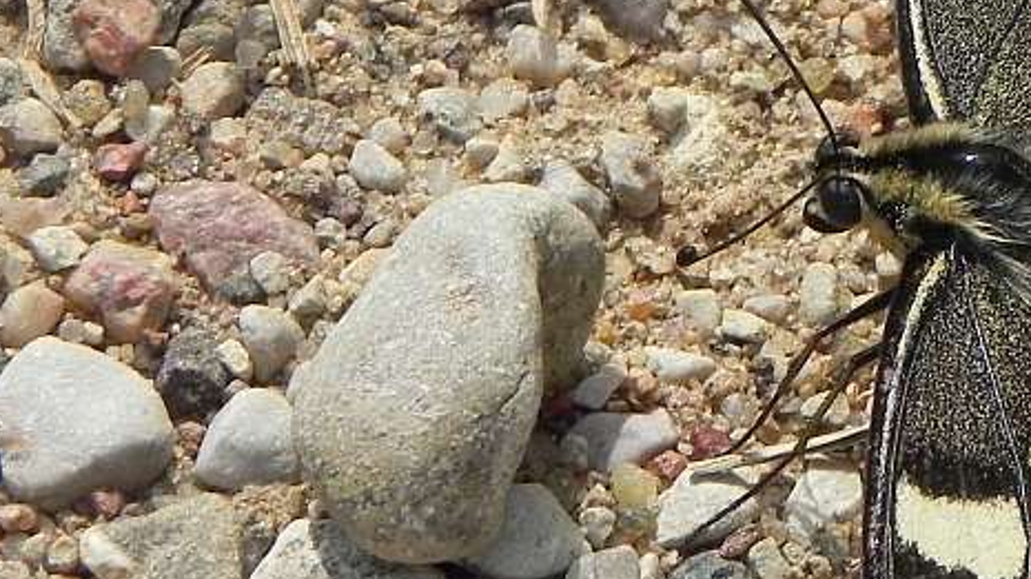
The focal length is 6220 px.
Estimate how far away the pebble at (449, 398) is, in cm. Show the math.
Edges: (530, 186), (356, 546)
Real size ≈ 1.8 cm
Size in pixels = √((530 − 356)² + (546 − 186)²) = 400 px
Distance = focal length × real size ÷ size in pixels = 6220 × 1.8 ÷ 400 = 28.0 cm
